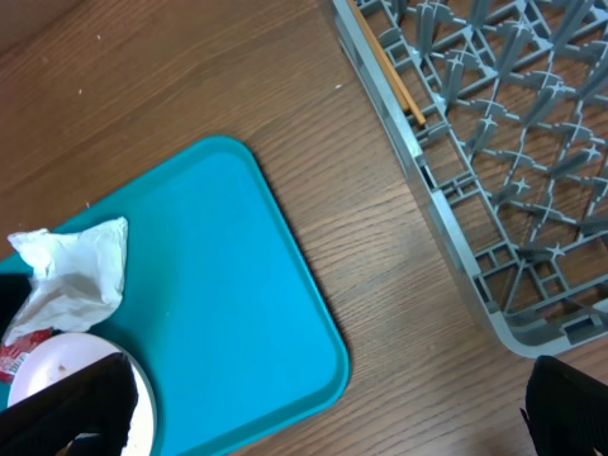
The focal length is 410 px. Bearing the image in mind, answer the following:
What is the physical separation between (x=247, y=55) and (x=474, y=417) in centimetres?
43.6

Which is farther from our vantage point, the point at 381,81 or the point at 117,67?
the point at 117,67

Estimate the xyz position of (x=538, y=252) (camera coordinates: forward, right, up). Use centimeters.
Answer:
(34.4, 20.5, -2.1)

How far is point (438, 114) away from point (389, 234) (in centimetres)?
12.4

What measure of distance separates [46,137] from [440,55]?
0.471m

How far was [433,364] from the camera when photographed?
38.6 centimetres

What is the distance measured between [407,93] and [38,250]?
0.439 metres

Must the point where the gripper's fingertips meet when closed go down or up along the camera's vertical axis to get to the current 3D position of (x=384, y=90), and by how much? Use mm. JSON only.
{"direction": "up", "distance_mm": 139}

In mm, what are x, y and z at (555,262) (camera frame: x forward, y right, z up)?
(348, 222, -31)

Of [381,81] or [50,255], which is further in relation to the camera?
[50,255]

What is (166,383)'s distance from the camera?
45.9 cm

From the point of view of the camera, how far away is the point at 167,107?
0.479 metres

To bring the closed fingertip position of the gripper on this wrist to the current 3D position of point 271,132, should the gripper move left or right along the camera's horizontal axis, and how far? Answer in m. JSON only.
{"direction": "left", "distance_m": 0.039}

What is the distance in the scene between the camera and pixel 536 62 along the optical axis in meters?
0.363

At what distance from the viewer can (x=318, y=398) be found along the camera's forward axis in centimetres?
40.6

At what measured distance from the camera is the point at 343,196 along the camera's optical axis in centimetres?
41.8

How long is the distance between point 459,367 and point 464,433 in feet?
0.201

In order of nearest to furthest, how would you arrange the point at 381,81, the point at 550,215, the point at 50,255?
1. the point at 381,81
2. the point at 550,215
3. the point at 50,255

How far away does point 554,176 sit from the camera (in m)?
0.348

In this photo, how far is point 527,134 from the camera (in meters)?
0.366

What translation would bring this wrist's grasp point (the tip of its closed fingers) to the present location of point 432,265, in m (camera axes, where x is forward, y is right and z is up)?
(0.296, 0.119, -0.002)

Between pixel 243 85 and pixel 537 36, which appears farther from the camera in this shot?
pixel 243 85

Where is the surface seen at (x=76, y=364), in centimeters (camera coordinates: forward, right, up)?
(48.6, -25.9, -15.6)

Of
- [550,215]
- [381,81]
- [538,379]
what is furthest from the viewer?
[550,215]

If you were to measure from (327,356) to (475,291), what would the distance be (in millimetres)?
180

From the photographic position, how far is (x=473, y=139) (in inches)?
14.35

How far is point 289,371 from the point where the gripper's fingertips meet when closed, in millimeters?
347
